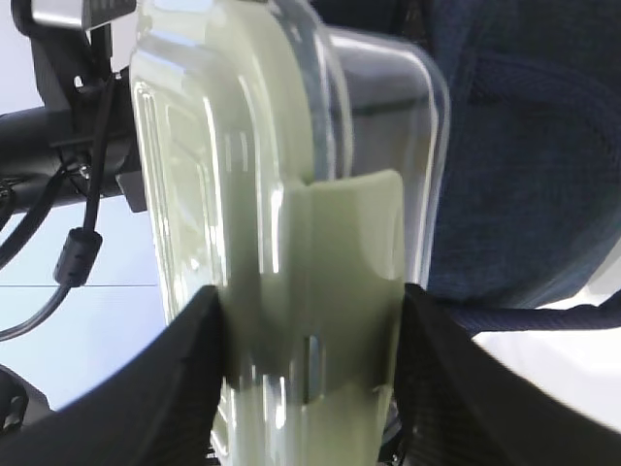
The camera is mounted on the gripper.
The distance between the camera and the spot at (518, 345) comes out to 41 centimeters.
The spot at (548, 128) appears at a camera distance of 21 centimeters.
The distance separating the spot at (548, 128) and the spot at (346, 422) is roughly 16 centimeters.
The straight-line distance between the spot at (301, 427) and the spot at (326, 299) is 3 centimeters.
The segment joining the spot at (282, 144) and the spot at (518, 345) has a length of 39 centimeters.
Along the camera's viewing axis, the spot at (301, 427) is 10 centimeters out.
